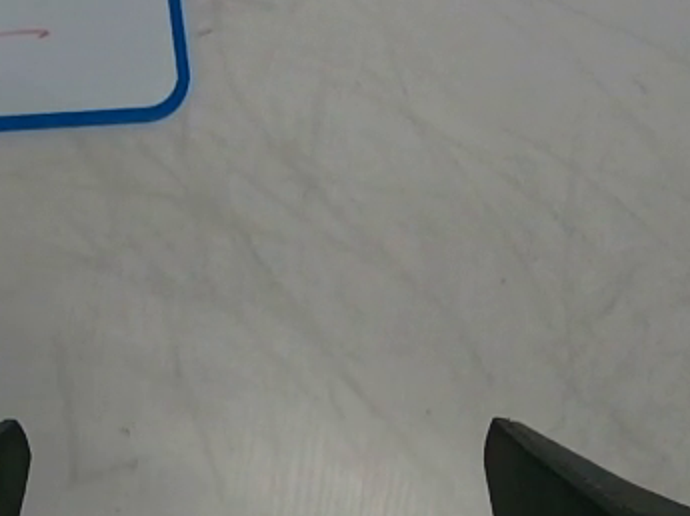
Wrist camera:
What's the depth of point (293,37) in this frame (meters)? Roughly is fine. About 0.38 meters from the camera.
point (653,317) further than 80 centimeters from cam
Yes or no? no
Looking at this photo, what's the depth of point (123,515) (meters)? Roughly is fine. Approximately 0.31 meters.
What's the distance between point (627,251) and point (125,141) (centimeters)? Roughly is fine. They're about 24 centimeters apart.
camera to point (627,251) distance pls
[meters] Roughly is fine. Around 0.40 meters.
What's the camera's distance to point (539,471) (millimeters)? The depth is 124 millimeters.
